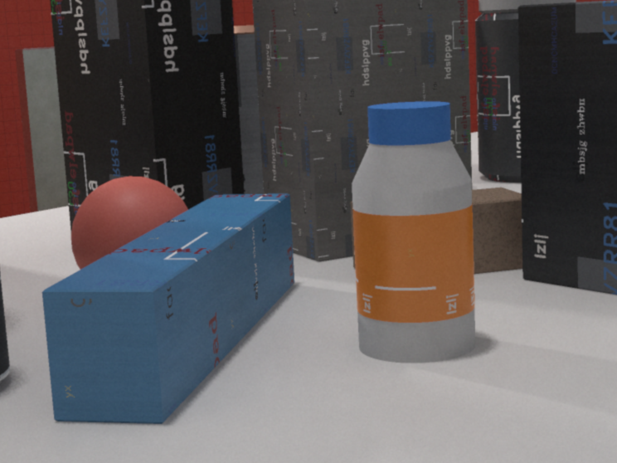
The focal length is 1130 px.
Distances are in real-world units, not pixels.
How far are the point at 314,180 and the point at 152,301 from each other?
0.238 meters

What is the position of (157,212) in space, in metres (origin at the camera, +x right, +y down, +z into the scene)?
(-0.067, -0.008, 0.504)

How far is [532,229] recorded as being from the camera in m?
0.516

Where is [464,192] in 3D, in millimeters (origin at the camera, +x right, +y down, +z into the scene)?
(56, -14, 407)

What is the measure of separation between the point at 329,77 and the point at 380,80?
0.030 metres

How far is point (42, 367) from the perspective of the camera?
0.428 meters

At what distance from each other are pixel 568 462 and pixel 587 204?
20.1cm

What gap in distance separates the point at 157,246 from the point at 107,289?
0.221 feet

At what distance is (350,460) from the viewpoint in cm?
32.3

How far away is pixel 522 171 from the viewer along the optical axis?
0.515m

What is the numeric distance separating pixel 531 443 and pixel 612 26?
21.3cm

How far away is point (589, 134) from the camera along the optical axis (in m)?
0.486

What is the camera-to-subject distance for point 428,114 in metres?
0.401

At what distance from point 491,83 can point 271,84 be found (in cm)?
25.5

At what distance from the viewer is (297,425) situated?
0.353 meters

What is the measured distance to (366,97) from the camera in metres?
0.586

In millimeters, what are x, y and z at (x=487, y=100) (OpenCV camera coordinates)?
(129, -95, 820)

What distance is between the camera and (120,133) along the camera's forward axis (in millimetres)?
625
